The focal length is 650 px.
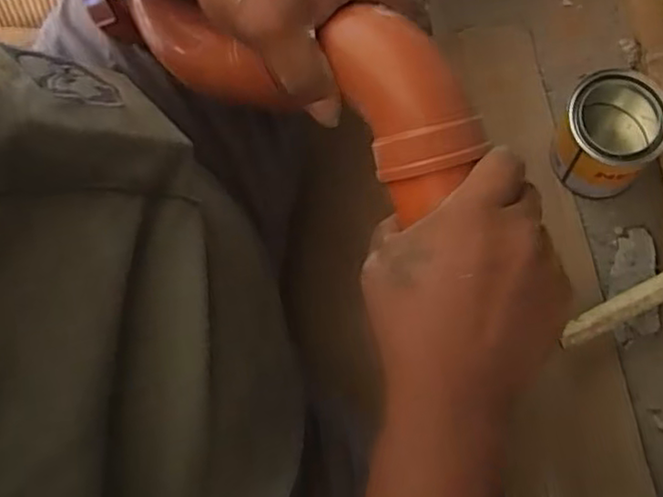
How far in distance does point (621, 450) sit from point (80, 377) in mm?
385

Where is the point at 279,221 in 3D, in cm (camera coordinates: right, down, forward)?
(-3.4, -2.2, 47.6)

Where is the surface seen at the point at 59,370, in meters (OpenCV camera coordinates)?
(-0.087, 0.038, 0.245)

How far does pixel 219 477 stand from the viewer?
0.298 metres

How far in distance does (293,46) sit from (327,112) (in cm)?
4.1

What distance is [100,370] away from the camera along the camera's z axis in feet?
0.836

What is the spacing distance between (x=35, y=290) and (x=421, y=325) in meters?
0.147

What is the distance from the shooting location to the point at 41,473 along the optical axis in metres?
0.233

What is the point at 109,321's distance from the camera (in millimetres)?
262

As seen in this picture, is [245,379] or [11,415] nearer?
[11,415]

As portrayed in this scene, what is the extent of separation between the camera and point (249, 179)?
0.465 metres

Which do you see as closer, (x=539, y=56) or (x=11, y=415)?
(x=11, y=415)

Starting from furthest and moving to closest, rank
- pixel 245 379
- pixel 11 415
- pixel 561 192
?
pixel 561 192 → pixel 245 379 → pixel 11 415

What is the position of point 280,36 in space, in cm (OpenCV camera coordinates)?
(-2.4, -10.5, 31.5)

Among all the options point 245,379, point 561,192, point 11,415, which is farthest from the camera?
point 561,192

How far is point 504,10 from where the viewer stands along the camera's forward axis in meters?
0.599

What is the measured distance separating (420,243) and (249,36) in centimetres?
13.1

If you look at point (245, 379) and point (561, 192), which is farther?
point (561, 192)

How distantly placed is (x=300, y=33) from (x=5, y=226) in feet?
0.496

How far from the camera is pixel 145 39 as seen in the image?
0.416 m

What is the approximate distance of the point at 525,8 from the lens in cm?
59.5

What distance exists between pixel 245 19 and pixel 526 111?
0.350 meters

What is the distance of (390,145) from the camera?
12.74 inches
